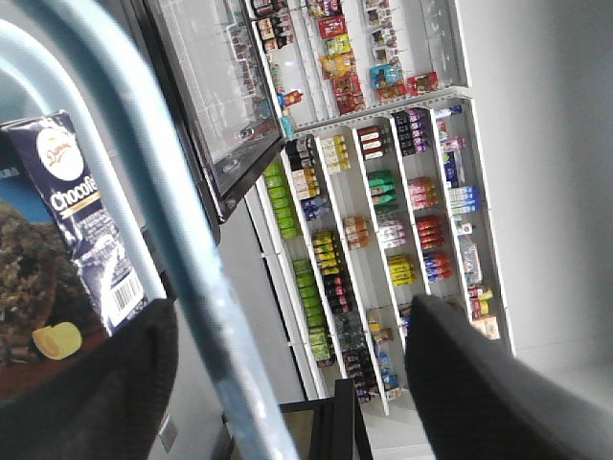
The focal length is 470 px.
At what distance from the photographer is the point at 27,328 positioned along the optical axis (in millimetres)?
214

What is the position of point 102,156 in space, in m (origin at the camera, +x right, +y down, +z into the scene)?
(-0.099, -0.027, 0.245)

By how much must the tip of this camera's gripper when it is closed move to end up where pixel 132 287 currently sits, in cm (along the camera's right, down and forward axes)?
(-7.9, 0.8, 11.1)

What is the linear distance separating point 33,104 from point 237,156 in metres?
0.844

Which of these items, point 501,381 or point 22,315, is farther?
point 22,315

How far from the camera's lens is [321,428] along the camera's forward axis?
2.373 metres

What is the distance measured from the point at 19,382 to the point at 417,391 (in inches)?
7.48

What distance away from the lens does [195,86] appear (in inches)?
36.62

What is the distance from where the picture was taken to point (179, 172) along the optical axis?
109mm

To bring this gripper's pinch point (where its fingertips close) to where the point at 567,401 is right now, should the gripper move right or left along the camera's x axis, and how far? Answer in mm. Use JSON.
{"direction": "right", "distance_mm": 43}

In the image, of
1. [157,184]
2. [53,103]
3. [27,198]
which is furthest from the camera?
[53,103]

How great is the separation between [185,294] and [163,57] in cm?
77.1

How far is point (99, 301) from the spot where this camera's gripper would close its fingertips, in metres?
0.126

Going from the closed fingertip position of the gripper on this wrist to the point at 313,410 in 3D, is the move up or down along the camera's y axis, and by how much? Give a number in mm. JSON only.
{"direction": "down", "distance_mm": 1039}

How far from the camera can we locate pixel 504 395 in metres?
0.079

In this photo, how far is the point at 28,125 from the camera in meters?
0.194

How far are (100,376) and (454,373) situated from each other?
6.9 cm

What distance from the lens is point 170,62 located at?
2.689 ft

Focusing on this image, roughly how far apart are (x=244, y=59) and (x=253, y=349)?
115.2 centimetres

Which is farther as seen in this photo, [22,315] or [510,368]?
[22,315]

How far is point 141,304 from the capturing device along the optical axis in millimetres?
238

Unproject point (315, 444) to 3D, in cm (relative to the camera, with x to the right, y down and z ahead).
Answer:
(10.1, 113.3, 229.4)

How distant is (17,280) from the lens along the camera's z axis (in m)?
0.210

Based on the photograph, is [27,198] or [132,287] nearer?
[27,198]

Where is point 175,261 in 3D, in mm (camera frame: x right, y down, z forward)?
(-26, 12, 105)

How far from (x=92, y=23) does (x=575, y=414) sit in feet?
0.408

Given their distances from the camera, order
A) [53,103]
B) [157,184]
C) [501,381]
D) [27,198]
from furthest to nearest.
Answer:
[53,103], [27,198], [157,184], [501,381]
